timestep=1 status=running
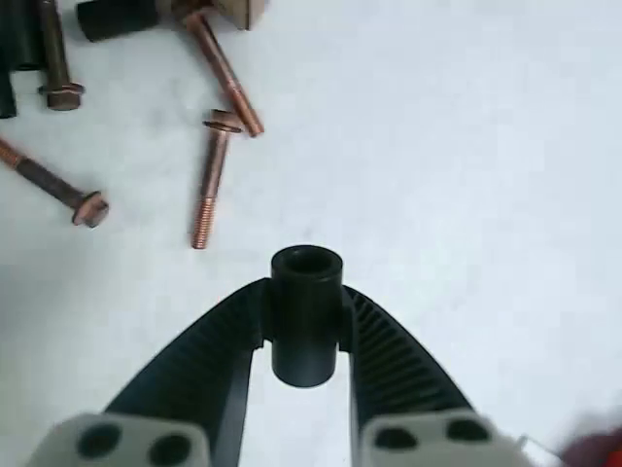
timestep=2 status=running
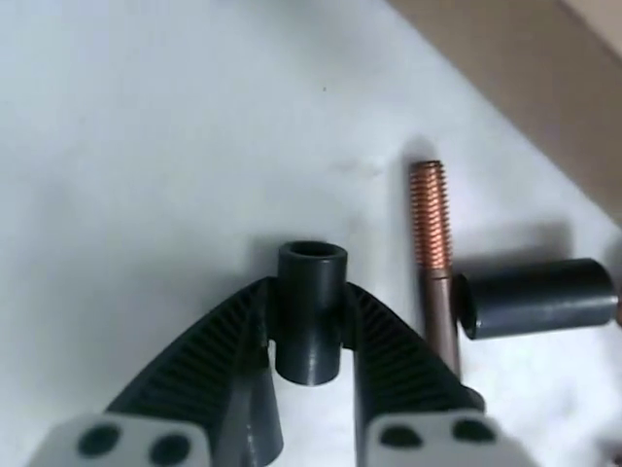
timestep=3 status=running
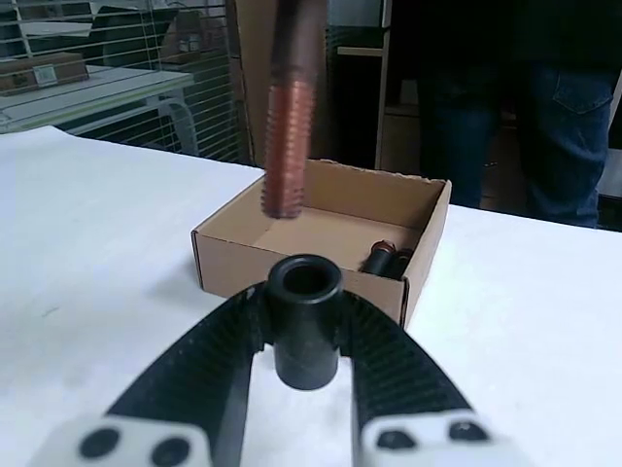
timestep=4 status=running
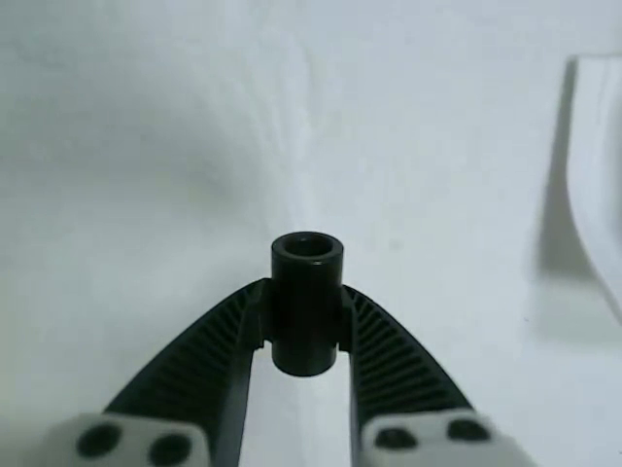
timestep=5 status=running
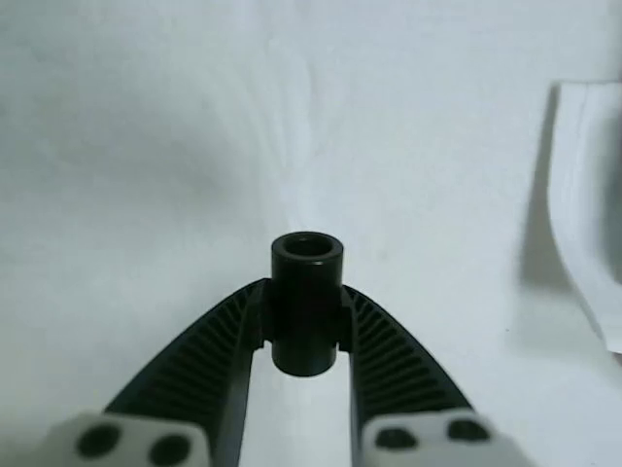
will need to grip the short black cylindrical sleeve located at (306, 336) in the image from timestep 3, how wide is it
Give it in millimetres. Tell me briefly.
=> Around 17 millimetres, I'd say.
